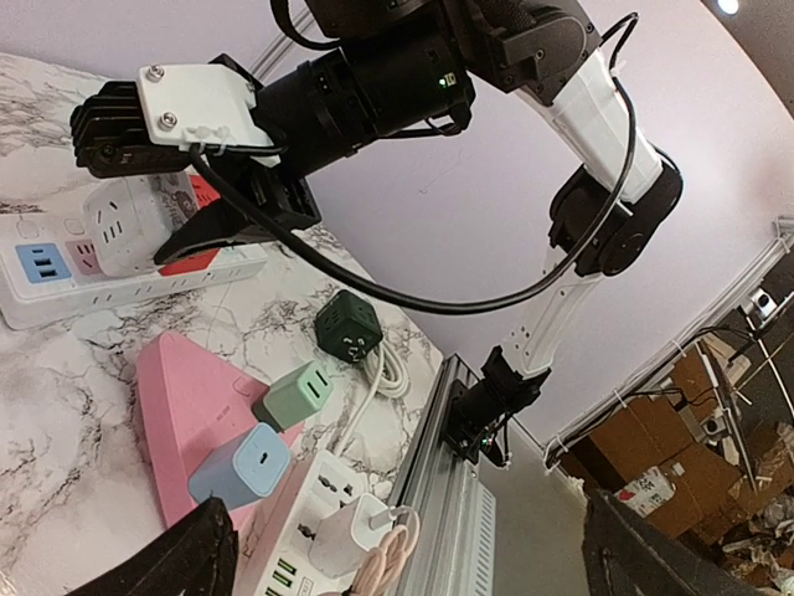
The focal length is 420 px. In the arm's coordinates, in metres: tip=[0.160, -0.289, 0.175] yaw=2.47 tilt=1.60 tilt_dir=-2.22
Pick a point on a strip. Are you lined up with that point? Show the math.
Strip: at (75, 292)
Where the gripper would land, going straight down: below the image
Offset right in the image: about -0.160 m
Offset up in the image: about 0.132 m
Image right, in the arm's axes = (cos(yaw), sin(yaw)) = (cos(2.47), sin(2.47)) = (-0.783, 0.622)
Image up, in the arm's axes = (-sin(yaw), cos(yaw)) = (-0.622, -0.783)
Move = offset right * image right + offset up * image up = -0.160 * (-0.783, 0.622) + 0.132 * (-0.622, -0.783) = (0.043, -0.203) m
Goal = tip + move = (0.160, -0.289) + (0.043, -0.203) = (0.203, -0.492) m
Length of the move = sqrt(0.043^2 + (-0.203)^2) = 0.208 m
Lined up (within 0.02 m)? 0.208 >= 0.02, so no
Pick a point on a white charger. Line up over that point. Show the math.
White charger: at (349, 538)
Where the gripper would land, going straight down: below the image
Offset right in the image: about 0.056 m
Offset up in the image: about 0.077 m
Image right, in the arm's axes = (cos(yaw), sin(yaw)) = (cos(2.47), sin(2.47)) = (-0.783, 0.622)
Image up, in the arm's axes = (-sin(yaw), cos(yaw)) = (-0.622, -0.783)
Move = offset right * image right + offset up * image up = 0.056 * (-0.783, 0.622) + 0.077 * (-0.622, -0.783) = (-0.092, -0.025) m
Goal = tip + move = (0.160, -0.289) + (-0.092, -0.025) = (0.068, -0.314) m
Length of the move = sqrt((-0.092)^2 + (-0.025)^2) = 0.095 m
Lined up already (within 0.02 m)? 0.095 >= 0.02, so no
